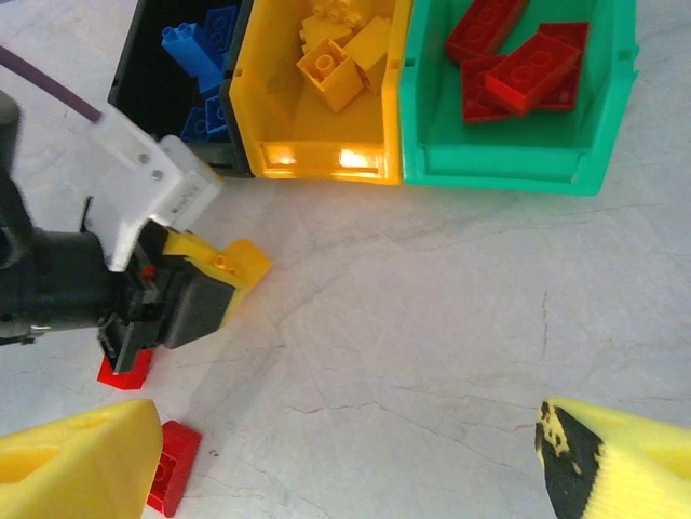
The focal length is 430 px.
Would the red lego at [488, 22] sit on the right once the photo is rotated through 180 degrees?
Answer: no
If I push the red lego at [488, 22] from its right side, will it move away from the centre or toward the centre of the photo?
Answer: toward the centre
